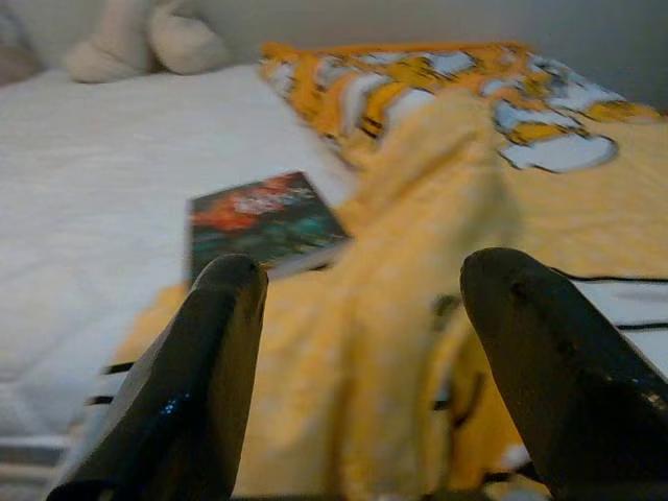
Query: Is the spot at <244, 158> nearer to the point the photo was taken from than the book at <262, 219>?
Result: No
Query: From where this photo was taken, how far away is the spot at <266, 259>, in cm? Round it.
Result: 36 cm
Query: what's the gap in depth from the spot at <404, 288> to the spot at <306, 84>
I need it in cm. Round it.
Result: 55 cm
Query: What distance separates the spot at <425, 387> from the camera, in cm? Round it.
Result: 26 cm
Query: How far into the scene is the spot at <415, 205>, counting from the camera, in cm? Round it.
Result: 32 cm
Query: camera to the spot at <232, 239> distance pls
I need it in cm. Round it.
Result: 41 cm
